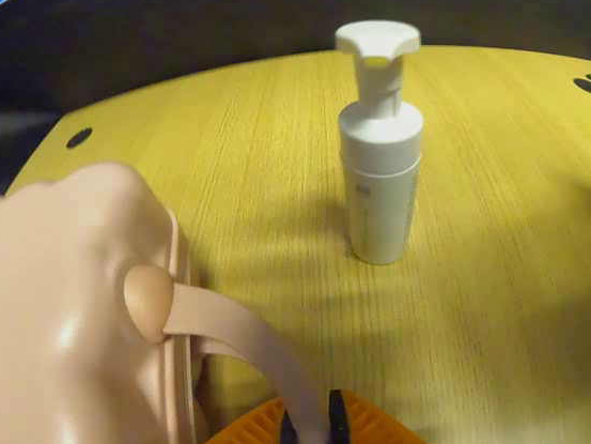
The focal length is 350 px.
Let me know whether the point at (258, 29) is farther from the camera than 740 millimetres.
no
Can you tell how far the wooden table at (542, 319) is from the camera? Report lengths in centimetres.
18.4 centimetres
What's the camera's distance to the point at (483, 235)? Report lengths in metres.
0.236 metres
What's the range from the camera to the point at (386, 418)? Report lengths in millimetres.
106 millimetres
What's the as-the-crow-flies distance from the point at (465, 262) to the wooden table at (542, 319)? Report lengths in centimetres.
7.7 centimetres
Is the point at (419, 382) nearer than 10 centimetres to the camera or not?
no
